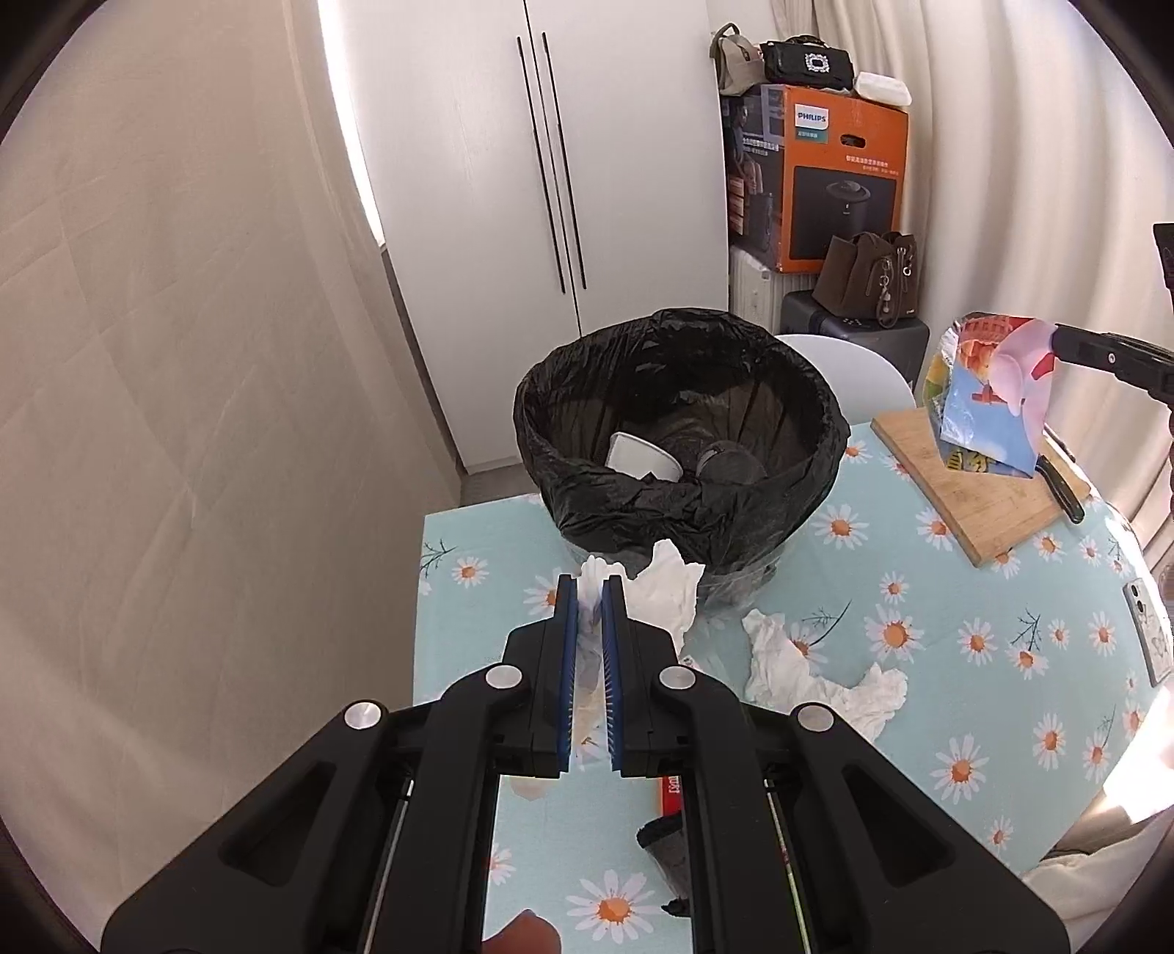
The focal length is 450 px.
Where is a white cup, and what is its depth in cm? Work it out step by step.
Location: (640, 456)
Endpoints: (610, 448), (683, 474)
Apparent size = √((683 − 610)² + (474 − 448)²) = 77 px
Real size ≈ 7.6 cm
Distance = focal length × real size / apparent size = 450 × 7.6 / 77 = 44.4 cm
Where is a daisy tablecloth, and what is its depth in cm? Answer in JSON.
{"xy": [954, 661], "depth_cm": 29.3}
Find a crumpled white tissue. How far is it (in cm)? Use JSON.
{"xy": [665, 588], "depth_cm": 14.1}
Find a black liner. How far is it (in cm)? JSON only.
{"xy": [679, 434], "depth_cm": 49.3}
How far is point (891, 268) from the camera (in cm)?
82.7
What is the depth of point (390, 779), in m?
0.060
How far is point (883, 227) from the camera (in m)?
0.942
